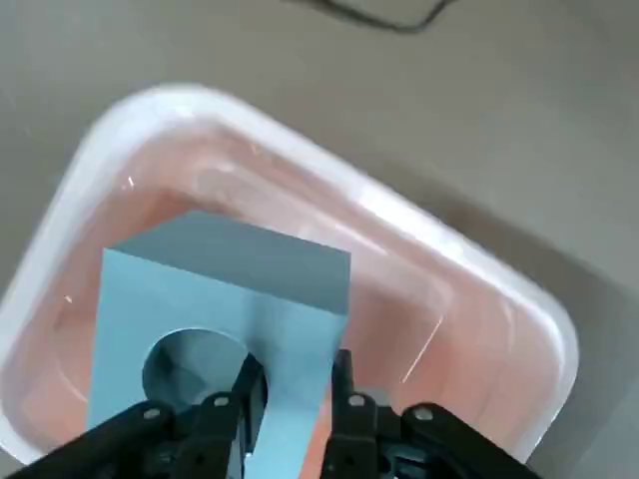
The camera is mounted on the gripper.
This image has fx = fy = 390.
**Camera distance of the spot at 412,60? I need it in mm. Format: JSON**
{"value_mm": 343}

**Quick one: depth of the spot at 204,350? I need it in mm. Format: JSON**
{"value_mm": 160}

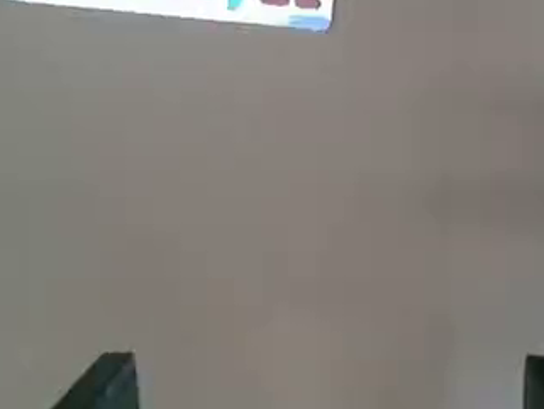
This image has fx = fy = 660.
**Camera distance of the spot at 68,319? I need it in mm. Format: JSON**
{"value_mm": 709}

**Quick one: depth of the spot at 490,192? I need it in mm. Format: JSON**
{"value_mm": 612}

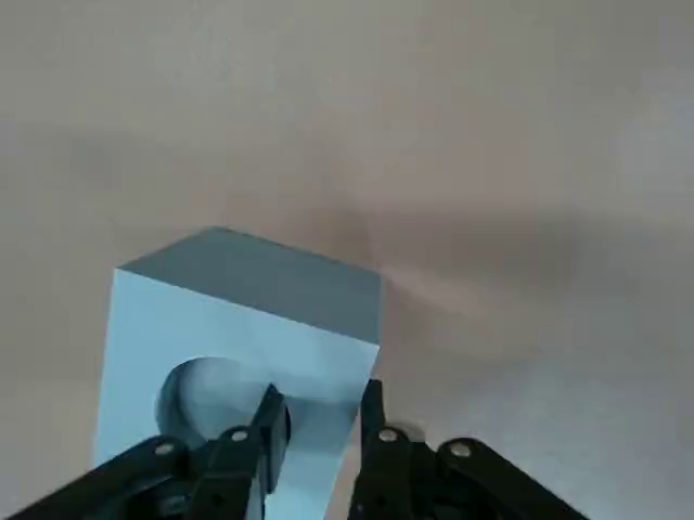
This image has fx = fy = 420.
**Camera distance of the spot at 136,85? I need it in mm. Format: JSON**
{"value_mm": 202}

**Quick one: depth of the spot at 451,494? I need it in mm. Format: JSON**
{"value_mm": 98}

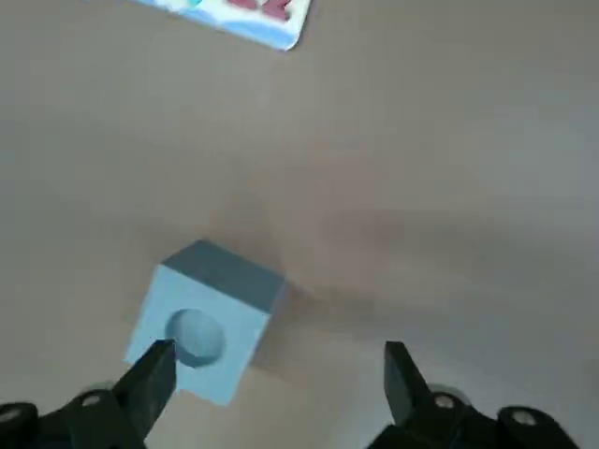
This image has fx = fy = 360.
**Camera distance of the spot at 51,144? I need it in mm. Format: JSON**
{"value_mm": 337}

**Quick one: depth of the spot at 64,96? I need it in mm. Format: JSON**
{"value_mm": 326}

